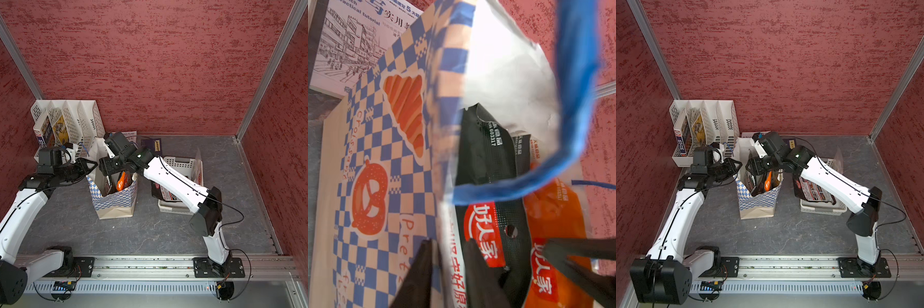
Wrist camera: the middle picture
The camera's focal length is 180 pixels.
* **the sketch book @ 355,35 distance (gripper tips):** 36.6 centimeters
